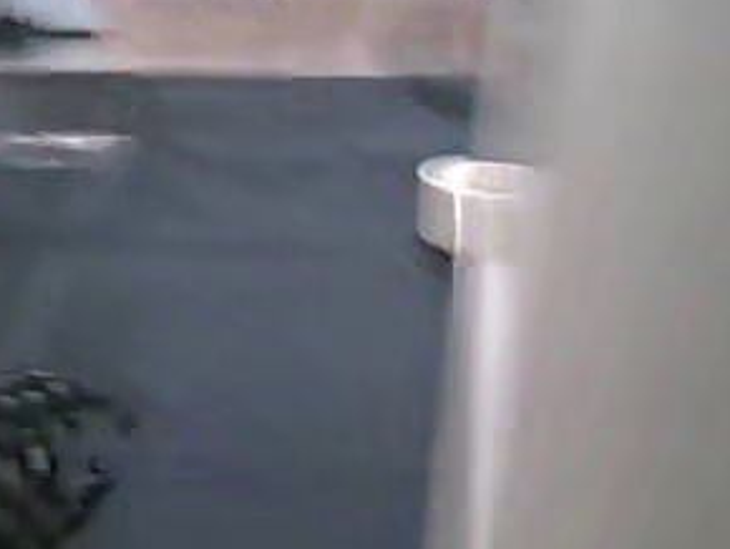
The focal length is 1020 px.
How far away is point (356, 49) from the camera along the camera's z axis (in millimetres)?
1195

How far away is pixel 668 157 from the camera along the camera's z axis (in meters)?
0.08

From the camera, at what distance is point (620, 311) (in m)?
0.09

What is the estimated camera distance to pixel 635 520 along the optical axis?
87 millimetres

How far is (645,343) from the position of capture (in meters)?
0.09

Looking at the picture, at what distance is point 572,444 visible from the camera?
0.09 m

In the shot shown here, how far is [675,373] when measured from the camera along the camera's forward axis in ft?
0.28
